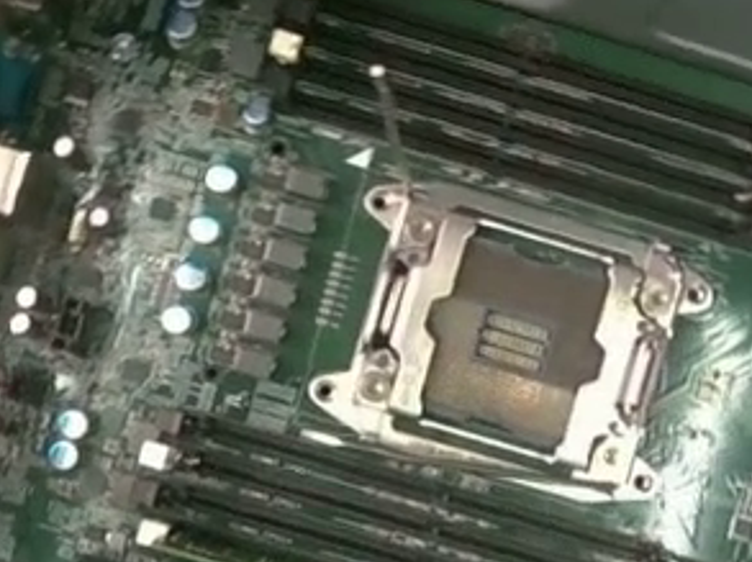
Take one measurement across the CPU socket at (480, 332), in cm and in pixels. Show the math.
Actual size ≈ 8.5 cm
Endpoints: (372, 302), (658, 384)
Apparent size = √((658 - 372)² + (384 - 302)²) = 298 px
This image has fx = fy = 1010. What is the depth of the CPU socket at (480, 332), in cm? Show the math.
Distance = focal length · actual size / apparent size = 1010 · 8.5 / 298 = 28.8 cm
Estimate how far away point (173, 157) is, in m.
0.290
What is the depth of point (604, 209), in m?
0.291
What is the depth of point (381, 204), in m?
0.292
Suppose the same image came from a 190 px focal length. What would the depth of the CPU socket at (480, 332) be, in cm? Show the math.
Distance = focal length · actual size / apparent size = 190 · 8.5 / 298 = 5.4 cm
